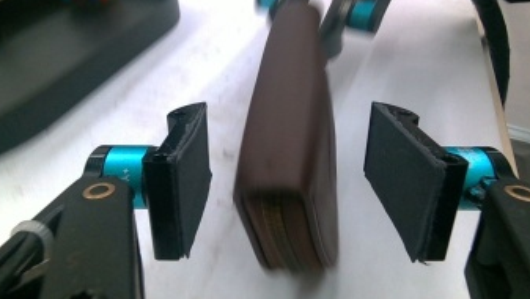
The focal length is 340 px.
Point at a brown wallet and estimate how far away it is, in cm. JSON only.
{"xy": [287, 166], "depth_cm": 10.5}
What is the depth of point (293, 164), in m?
0.105
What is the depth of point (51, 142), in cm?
22.3
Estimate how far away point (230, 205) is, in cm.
18.7
